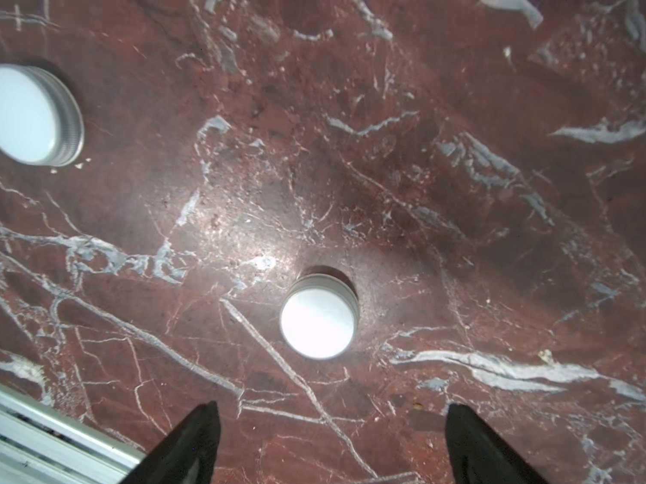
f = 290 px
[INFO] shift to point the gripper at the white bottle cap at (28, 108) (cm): 13 left, 8 up
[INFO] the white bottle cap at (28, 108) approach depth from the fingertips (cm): 8
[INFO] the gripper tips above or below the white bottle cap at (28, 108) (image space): below
